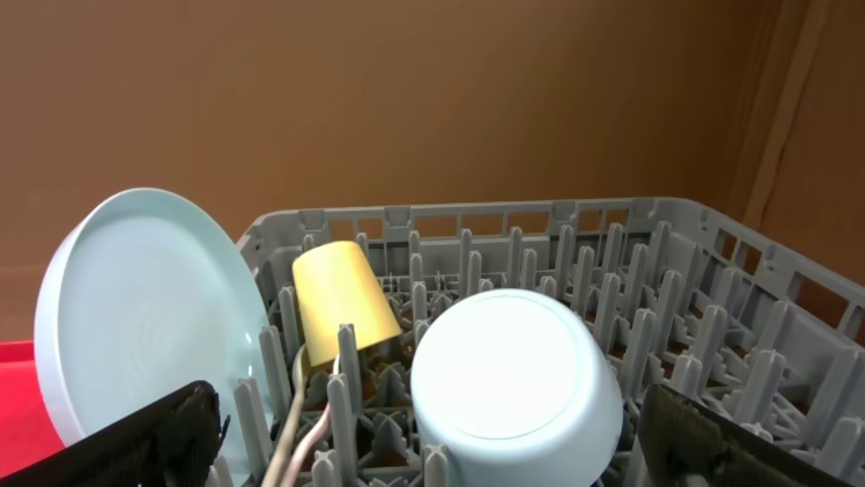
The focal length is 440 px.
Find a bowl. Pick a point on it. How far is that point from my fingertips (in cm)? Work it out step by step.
Where the fingertips would meet: at (427, 403), depth ≈ 9.5 cm
Bowl: at (514, 387), depth ≈ 21.4 cm
Forward = object depth - fingertip depth = 21.4 - 9.5 = 11.9 cm
Right of the fingertips ≈ 4.2 cm
Down from the fingertips ≈ 3.6 cm
Straight-line distance = √(forward² + right² + down²) = √(11.9² + 4.2² + 3.6²) = 13.1 cm
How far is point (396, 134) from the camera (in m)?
0.579
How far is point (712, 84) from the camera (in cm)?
59.0
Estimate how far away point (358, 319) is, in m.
0.318
